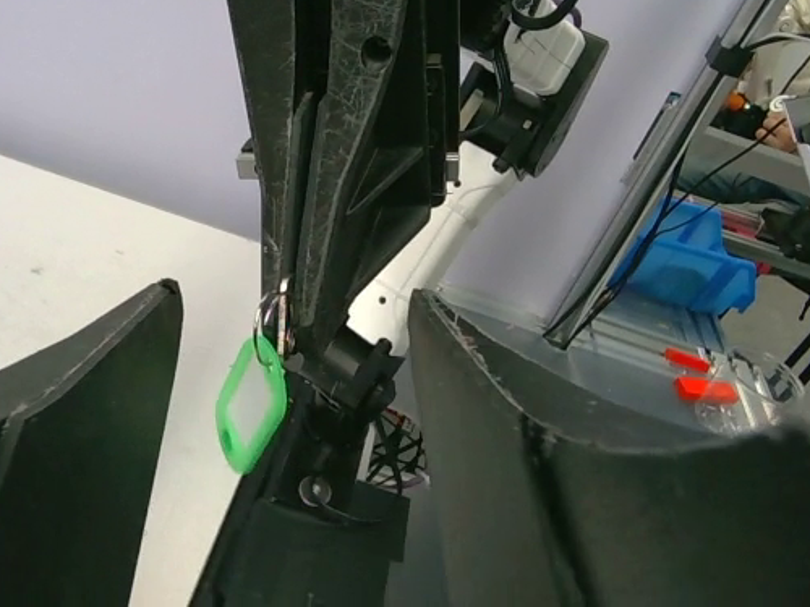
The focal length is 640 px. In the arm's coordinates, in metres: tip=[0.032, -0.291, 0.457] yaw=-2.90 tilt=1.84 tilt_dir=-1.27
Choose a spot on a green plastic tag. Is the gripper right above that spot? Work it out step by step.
Green plastic tag: pixel (253, 397)
Going straight down, the gripper lands at: (280, 335)
Gap right in the picture ≈ -0.004 m
Gap up in the picture ≈ -0.011 m
Picture right, in the arm's axes = (cos(yaw), sin(yaw)) = (cos(-2.90), sin(-2.90)) = (-0.971, -0.239)
Picture up, in the arm's axes = (-sin(yaw), cos(yaw)) = (0.239, -0.971)
Move = gap right × picture right + gap up × picture up = -0.004 × (-0.971, -0.239) + (-0.011) × (0.239, -0.971) = (0.001, 0.012) m
New position = tip + move = (0.032, -0.291) + (0.001, 0.012) = (0.033, -0.279) m
Distance to move = √(0.001² + 0.012²) = 0.012 m
Lined up (within 0.02 m)? 0.012 < 0.02, so yes
